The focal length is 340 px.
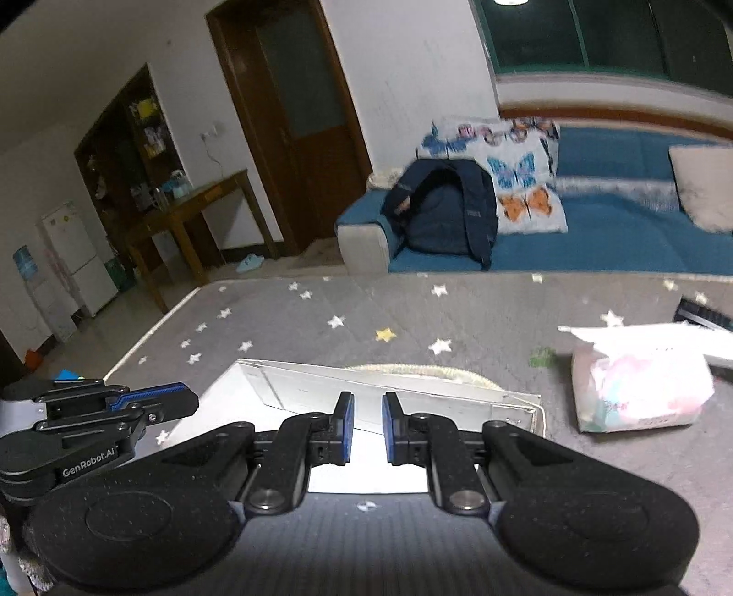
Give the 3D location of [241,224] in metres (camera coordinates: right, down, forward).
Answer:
(-1.019, -0.769, 2.596)

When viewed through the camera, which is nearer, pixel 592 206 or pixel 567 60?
pixel 592 206

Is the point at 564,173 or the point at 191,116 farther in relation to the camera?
the point at 191,116

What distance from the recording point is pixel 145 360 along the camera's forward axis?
1.709 ft

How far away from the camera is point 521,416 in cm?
19.4

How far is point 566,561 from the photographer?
3.4 centimetres

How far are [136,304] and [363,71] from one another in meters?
3.05

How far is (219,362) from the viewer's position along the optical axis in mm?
453

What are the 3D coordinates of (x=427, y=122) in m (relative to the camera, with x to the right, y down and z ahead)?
(0.334, -1.056, 1.600)

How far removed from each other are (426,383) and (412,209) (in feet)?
3.44

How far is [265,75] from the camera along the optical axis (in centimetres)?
193.8

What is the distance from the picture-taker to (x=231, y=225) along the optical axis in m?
2.64

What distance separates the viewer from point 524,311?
0.37 m

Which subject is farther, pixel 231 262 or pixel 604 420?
pixel 231 262

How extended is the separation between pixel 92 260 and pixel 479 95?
432.4 centimetres

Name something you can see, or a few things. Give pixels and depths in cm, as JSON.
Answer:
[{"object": "small green scrap", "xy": [543, 358], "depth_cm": 30.4}]

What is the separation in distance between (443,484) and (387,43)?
2.00 metres

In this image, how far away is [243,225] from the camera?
8.513ft
